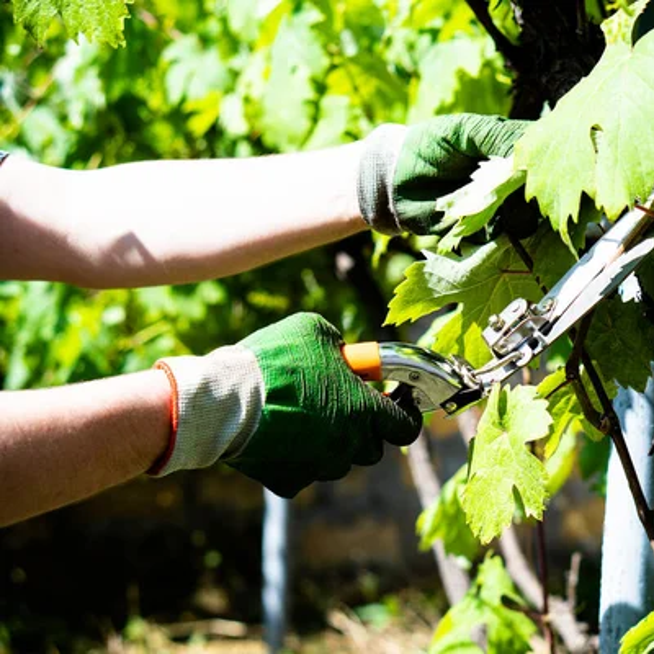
Work out how far the green grape leaf at (x=615, y=125) is from the camera's viewpoint. Answer in mm.
Answer:
957 mm
Work out how far the spot at pixel (x=489, y=285) is from the camera's viewpoint. Answer in mm.
Answer:
1131 mm
Work out how far the glove cuff at (x=211, y=407) is from the camera's viewpoint. Answer in mm.
Answer:
1049 mm
Work out how far the green gardening glove at (x=283, y=409) is from the camera's viewpoint. Answer in mm.
Answer:
1060 mm
